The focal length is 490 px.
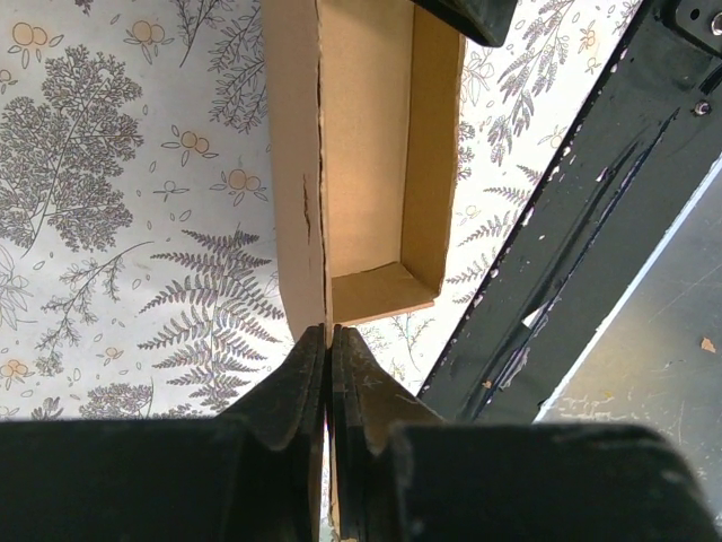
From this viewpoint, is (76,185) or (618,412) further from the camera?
(618,412)

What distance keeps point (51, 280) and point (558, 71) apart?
1.167 ft

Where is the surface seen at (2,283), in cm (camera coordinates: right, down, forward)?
(-23.0, 0.8, 30.0)

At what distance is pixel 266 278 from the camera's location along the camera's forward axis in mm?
338

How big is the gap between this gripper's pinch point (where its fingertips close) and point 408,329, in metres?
0.239

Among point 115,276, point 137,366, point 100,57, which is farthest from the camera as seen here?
point 137,366

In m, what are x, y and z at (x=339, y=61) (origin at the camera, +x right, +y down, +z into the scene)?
(-0.013, -0.117, 0.273)

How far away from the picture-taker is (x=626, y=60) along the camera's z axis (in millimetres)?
322

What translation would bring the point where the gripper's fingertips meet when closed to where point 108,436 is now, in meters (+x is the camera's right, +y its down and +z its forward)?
(-0.009, -0.009, -0.117)

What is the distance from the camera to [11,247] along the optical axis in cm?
29.2

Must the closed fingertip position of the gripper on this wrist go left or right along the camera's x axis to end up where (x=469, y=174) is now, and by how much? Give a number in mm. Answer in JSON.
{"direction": "right", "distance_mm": 82}

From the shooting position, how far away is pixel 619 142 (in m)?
0.347

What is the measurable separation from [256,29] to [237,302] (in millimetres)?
175

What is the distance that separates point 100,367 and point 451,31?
1.039ft

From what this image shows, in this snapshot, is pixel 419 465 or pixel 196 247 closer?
pixel 419 465

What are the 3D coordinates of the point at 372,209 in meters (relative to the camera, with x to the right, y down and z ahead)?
(0.007, -0.040, 0.318)

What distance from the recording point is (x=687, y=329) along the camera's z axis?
0.443 metres

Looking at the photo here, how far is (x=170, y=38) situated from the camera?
26.3cm

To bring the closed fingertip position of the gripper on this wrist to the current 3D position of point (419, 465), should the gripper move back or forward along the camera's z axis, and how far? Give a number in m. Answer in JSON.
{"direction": "back", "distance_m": 0.118}

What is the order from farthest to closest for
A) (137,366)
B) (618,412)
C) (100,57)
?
1. (618,412)
2. (137,366)
3. (100,57)

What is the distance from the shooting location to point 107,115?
0.272 m

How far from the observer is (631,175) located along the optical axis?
1.183ft

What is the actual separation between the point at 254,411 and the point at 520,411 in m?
0.415

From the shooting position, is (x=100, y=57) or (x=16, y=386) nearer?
(x=100, y=57)

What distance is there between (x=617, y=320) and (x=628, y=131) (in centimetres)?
16.2

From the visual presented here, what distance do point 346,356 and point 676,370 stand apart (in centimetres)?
47.2

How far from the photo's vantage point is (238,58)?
27.4 cm
